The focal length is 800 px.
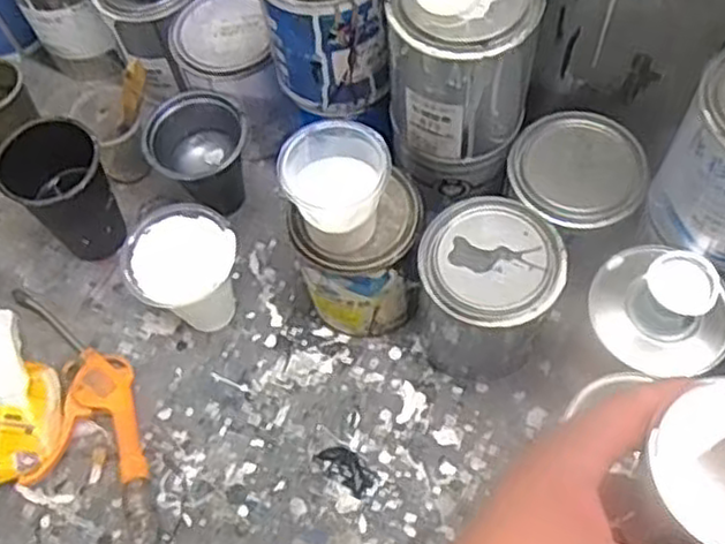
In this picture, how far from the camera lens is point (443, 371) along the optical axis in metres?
0.706

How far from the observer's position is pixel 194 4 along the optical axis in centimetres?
75.5

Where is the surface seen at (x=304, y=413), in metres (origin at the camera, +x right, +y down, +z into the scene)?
(-0.051, 0.124, 0.699)

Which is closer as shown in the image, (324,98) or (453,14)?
(453,14)

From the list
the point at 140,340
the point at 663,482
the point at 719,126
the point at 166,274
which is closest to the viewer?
the point at 663,482

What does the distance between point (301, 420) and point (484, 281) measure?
21.4 centimetres

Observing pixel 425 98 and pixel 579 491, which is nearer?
pixel 579 491

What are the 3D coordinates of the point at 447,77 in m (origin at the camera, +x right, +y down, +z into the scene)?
(0.060, -0.136, 0.560)

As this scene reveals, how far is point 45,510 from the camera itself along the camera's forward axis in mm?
677

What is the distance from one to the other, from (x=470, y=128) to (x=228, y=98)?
233 mm

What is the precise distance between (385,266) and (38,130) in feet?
1.122

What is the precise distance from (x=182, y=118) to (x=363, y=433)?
1.081 feet

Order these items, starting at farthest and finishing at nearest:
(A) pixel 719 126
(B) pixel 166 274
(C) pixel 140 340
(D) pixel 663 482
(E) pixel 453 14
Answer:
1. (C) pixel 140 340
2. (B) pixel 166 274
3. (E) pixel 453 14
4. (A) pixel 719 126
5. (D) pixel 663 482

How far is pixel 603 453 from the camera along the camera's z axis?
30.0 cm

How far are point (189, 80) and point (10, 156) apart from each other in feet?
0.560

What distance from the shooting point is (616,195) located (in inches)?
25.26

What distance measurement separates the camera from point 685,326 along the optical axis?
21.82 inches

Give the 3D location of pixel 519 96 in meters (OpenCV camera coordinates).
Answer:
(0.122, -0.137, 0.625)

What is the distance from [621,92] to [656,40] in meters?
0.064

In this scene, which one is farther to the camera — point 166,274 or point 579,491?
point 166,274

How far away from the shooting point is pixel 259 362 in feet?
2.375

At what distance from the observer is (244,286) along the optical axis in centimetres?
75.9

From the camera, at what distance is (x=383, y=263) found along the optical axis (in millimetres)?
614
